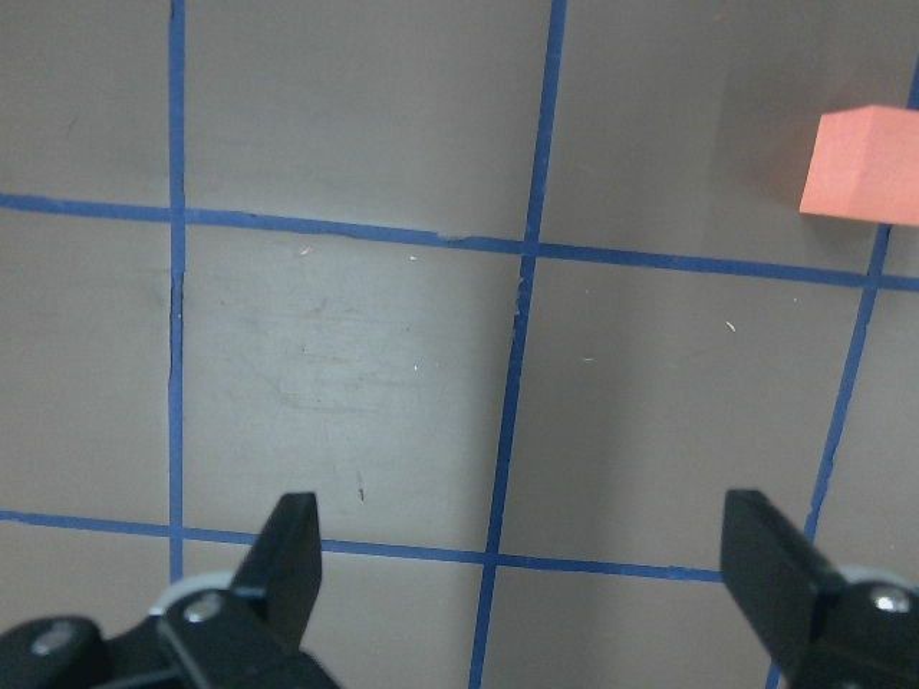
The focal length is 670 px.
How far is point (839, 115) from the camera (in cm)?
41.9
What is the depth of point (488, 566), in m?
0.517
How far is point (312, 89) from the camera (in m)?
0.434
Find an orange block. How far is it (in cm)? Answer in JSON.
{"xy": [863, 175], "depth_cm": 39.1}
